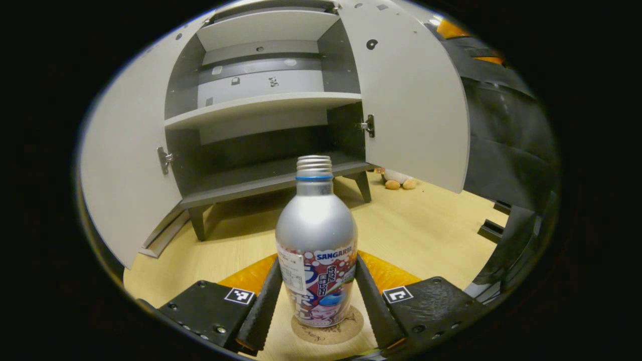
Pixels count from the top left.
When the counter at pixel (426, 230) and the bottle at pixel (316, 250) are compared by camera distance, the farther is the counter.
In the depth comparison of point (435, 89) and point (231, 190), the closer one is point (435, 89).
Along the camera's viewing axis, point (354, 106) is 36.2 cm out.
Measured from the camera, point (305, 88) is 51.1 cm away.
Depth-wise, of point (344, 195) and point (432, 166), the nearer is point (432, 166).
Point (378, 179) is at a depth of 54.4 cm.
